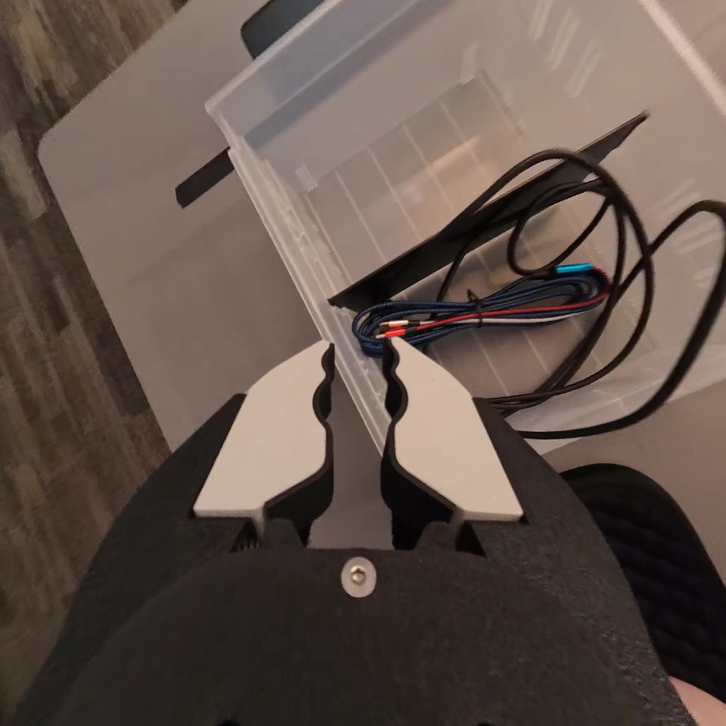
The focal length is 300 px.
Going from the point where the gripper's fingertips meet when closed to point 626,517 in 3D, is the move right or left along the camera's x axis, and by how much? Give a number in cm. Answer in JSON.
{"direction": "right", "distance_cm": 18.6}

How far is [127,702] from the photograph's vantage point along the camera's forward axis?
0.123ft

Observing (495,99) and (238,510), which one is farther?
(495,99)

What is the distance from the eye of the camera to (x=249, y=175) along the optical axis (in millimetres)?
188

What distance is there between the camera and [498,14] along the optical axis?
0.694 feet

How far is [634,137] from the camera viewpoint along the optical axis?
17.2 cm

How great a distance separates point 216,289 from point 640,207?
0.34 m

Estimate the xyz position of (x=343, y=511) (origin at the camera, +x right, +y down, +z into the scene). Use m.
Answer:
(-0.018, 0.136, 0.278)

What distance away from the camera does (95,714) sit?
3.7 centimetres

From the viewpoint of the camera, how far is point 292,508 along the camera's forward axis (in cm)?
6.7

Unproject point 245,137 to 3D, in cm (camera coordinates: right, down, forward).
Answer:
(-8.2, -15.7, 21.2)

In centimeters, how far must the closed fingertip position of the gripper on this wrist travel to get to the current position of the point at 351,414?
14.3

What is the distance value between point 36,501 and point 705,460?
6.881 ft

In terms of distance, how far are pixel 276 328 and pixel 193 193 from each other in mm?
166

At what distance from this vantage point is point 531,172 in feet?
0.78

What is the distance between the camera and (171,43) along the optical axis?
1.031 feet

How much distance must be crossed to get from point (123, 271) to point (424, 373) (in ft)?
1.22

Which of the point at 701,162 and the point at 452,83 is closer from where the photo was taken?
the point at 701,162

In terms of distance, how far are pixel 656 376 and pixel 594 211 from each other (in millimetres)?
131

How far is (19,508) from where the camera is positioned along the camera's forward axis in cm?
136.7

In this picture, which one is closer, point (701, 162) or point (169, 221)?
point (701, 162)

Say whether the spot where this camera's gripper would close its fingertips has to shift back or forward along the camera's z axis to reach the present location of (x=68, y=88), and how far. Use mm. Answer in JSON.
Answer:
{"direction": "forward", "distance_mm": 1150}

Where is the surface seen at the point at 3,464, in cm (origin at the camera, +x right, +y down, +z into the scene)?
(-163.9, 46.3, 138.9)

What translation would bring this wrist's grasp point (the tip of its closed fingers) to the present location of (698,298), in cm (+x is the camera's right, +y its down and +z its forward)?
(20.2, -3.0, 3.9)

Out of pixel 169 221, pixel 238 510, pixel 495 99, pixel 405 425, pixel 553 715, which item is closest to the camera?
pixel 553 715

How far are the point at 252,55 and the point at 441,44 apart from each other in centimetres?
19.4

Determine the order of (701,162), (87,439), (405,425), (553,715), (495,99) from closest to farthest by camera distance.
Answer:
(553,715)
(405,425)
(701,162)
(495,99)
(87,439)
